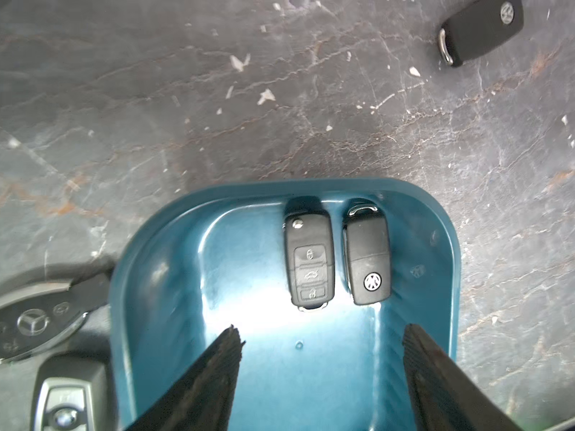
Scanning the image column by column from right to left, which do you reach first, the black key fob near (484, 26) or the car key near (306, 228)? the black key fob
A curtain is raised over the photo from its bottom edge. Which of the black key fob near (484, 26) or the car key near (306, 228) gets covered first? the car key
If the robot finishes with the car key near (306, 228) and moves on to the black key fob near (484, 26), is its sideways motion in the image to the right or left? right
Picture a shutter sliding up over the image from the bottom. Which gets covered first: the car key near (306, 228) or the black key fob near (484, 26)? the car key
